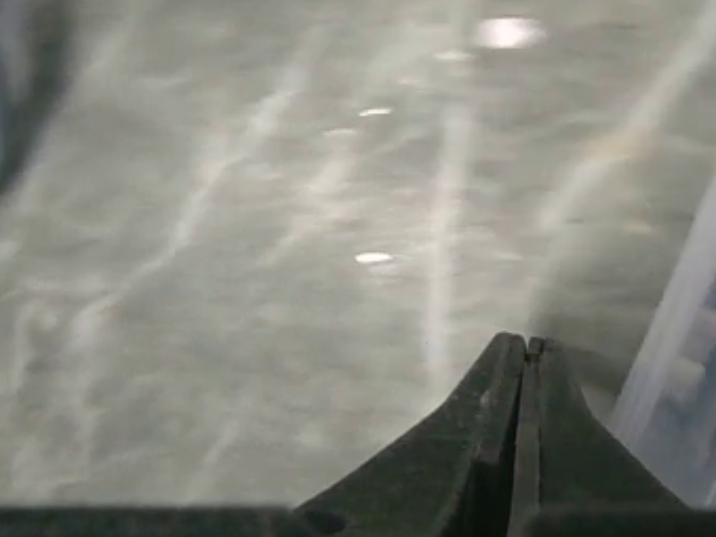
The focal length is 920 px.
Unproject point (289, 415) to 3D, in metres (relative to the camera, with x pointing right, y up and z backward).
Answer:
(-0.012, -0.028, -0.180)

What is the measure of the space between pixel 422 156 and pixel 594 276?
3.5cm

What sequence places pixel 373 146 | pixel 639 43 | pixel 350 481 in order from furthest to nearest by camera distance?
pixel 373 146 > pixel 639 43 > pixel 350 481

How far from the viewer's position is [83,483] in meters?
0.20

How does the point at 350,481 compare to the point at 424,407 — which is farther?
the point at 424,407

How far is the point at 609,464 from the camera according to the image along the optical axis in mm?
88

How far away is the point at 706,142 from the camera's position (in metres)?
0.14

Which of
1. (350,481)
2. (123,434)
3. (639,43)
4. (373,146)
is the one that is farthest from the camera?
(123,434)

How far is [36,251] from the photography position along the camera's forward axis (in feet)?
0.62

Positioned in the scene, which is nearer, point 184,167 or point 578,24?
point 578,24

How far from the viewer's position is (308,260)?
168 millimetres

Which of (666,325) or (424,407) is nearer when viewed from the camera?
(666,325)

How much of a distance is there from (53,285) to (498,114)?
0.305 ft

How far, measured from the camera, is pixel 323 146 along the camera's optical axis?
0.16 meters

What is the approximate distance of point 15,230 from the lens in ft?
0.61

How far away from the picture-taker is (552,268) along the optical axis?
15.2 centimetres

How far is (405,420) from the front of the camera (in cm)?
17.1

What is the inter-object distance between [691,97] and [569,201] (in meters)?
0.03

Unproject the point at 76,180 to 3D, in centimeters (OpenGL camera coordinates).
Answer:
(-4.9, 1.6, -17.9)

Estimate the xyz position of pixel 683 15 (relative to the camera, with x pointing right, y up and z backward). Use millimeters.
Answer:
(49, 39, -132)

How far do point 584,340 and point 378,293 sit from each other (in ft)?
0.12

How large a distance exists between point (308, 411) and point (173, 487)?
35mm
